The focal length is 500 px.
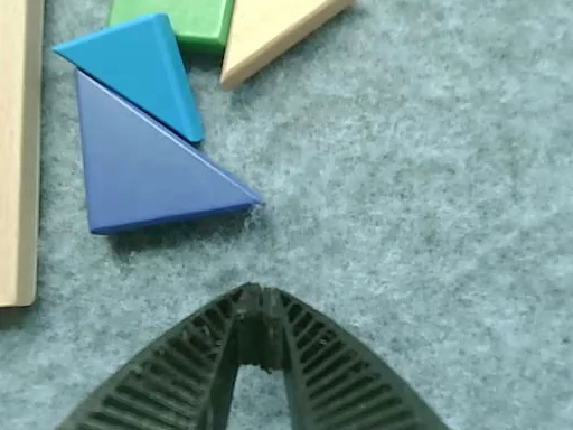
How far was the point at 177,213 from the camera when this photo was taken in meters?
0.131

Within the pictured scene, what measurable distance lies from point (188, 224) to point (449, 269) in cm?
7.1

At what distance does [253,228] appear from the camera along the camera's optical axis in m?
0.139

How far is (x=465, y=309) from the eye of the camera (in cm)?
13.1

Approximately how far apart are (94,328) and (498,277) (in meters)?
0.109

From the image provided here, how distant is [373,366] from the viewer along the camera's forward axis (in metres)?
0.096

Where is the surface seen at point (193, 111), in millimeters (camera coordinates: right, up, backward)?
(-25, 28, -136)

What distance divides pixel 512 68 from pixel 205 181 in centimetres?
8.9

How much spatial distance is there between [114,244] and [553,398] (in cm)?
12.1

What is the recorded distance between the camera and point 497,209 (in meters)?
0.134

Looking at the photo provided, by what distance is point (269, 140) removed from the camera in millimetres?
141

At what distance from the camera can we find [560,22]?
138 mm

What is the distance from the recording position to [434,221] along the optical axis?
0.135 m

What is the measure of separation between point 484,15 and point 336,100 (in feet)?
0.157

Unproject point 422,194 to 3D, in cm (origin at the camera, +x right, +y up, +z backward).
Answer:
(3.7, 0.6, -13.6)

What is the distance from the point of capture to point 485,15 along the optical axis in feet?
0.461

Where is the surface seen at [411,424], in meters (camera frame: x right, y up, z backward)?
(0.020, -0.034, -0.083)

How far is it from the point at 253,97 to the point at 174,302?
0.061 metres
